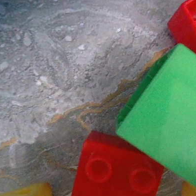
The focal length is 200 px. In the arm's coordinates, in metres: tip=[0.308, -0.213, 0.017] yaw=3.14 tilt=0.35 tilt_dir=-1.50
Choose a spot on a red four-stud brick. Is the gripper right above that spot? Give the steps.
Red four-stud brick: pixel (115, 181)
Where the gripper would land: (115, 193)
Offset right in the picture ~ 0.001 m
Offset up in the picture ~ 0.014 m
Picture right, in the arm's axes = (cos(yaw), sin(yaw)) = (cos(3.14), sin(3.14)) = (-1.000, 0.002)
Picture up, in the arm's axes = (-sin(yaw), cos(yaw)) = (-0.002, -1.000)
Move = offset right * picture right + offset up * picture up = 0.001 * (-1.000, 0.002) + 0.014 * (-0.002, -1.000) = (-0.001, -0.014) m
New position = tip + move = (0.308, -0.213) + (-0.001, -0.014) = (0.307, -0.227) m
Length of the move = sqrt((-0.001)**2 + (-0.014)**2) = 0.014 m
Lined up (within 0.02 m)? 0.014 < 0.02, so yes
